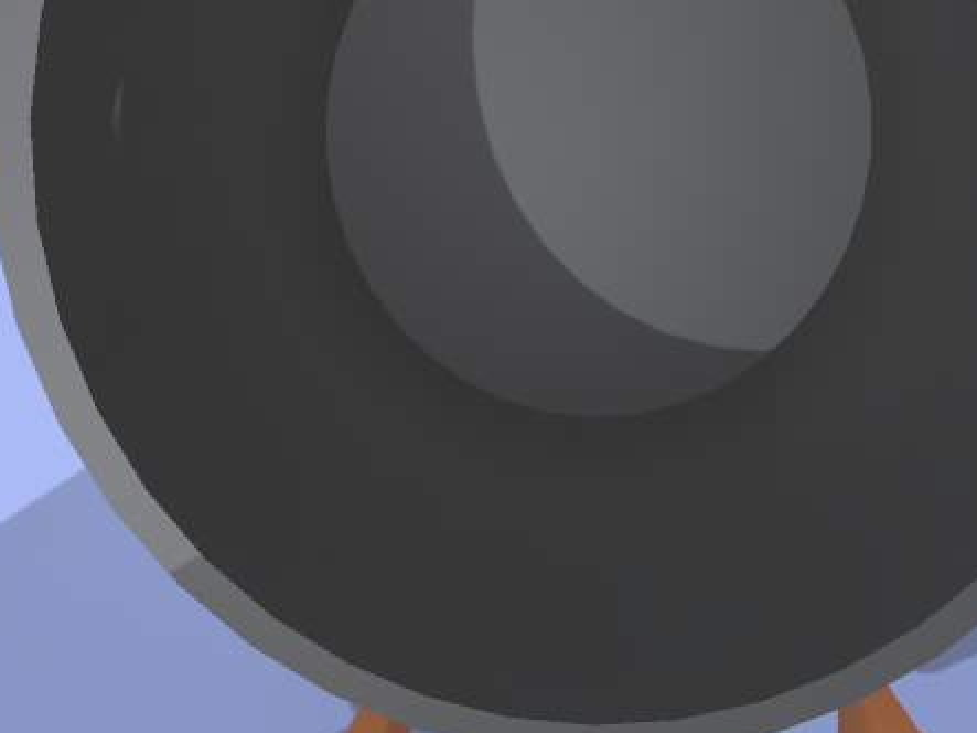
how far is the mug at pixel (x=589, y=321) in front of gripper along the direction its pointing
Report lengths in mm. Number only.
8
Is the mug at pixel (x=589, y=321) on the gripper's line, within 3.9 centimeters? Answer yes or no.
no
